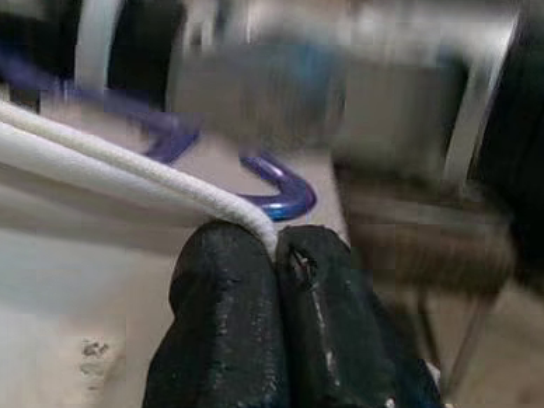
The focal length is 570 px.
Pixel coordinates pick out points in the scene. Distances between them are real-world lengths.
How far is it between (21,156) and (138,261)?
27mm

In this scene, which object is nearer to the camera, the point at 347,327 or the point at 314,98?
the point at 347,327

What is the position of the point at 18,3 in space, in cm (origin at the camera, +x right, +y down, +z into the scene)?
(-9.2, -7.3, 20.0)

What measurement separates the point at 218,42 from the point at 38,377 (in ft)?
0.47

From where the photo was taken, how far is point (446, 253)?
2.966ft

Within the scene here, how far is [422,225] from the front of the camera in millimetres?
890

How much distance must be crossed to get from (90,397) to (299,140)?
0.443 feet

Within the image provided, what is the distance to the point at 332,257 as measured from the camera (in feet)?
0.26

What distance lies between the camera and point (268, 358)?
6.3 centimetres

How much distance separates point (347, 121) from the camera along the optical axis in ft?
0.67

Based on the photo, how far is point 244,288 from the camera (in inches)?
2.84

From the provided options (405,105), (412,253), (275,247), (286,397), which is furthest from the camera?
(412,253)

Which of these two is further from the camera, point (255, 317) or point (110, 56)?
point (110, 56)

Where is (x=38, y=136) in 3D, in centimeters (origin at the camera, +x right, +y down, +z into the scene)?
(-3.7, -1.1, 8.7)

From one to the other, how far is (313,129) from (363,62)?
0.03 m

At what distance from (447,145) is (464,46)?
0.03 meters

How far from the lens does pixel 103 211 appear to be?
9.6 centimetres

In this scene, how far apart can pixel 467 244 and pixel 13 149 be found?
882 millimetres

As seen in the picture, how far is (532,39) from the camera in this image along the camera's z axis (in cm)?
18.2

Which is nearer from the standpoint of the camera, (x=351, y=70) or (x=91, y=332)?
(x=91, y=332)

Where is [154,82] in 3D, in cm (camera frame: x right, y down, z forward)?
(-4.4, -4.6, 21.2)

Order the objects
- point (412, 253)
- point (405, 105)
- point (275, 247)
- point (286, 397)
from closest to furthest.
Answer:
point (286, 397) < point (275, 247) < point (405, 105) < point (412, 253)

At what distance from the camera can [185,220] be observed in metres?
0.09
